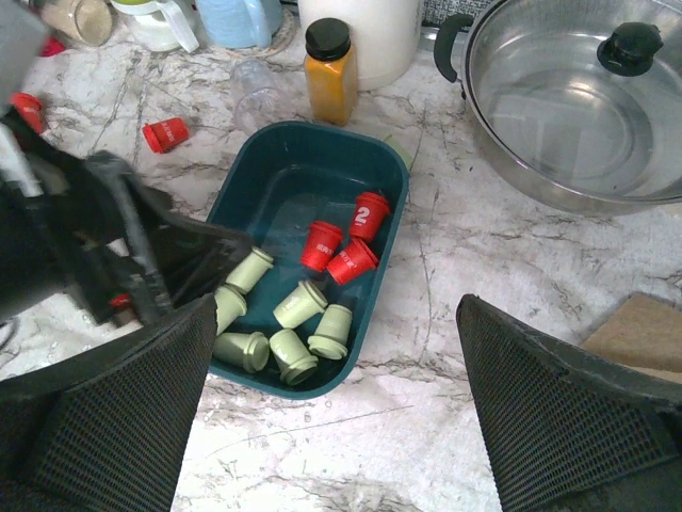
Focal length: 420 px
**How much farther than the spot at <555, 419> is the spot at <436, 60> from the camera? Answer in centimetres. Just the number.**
31.6

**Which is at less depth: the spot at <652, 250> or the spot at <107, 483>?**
spot at <107, 483>

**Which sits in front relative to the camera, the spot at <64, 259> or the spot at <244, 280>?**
spot at <64, 259>

